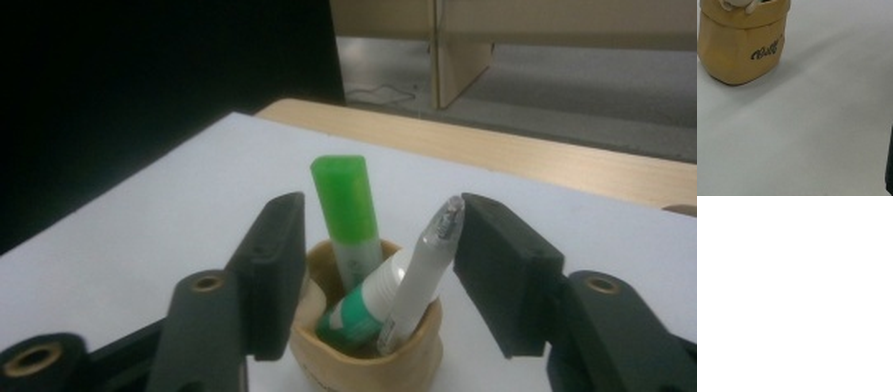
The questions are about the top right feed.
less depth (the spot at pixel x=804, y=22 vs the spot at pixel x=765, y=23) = the spot at pixel x=765, y=23
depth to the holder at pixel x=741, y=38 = 23.8 cm
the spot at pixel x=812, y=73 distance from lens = 30.5 cm
